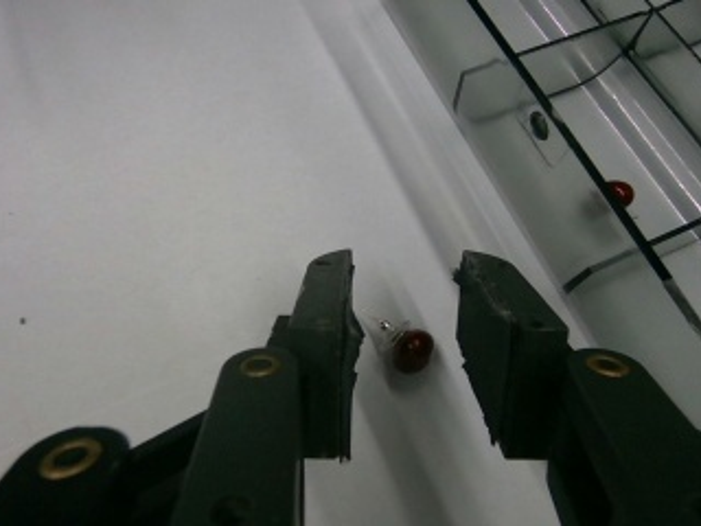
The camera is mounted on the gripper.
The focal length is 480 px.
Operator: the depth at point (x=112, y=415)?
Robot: 11.8 cm
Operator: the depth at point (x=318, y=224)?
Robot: 13.5 cm
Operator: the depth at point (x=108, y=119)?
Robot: 15.0 cm
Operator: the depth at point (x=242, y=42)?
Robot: 16.1 cm
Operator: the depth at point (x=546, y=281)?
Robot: 12.7 cm
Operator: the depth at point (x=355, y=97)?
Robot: 15.1 cm
